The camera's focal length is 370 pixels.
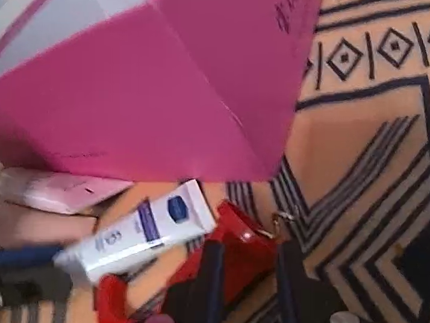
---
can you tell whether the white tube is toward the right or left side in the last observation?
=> left
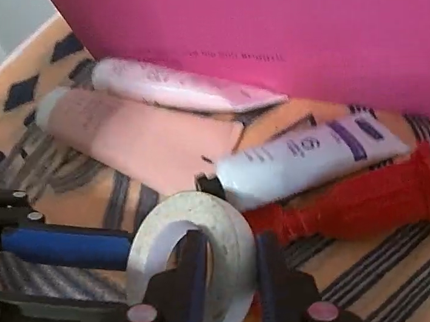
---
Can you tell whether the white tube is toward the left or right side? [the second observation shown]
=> right
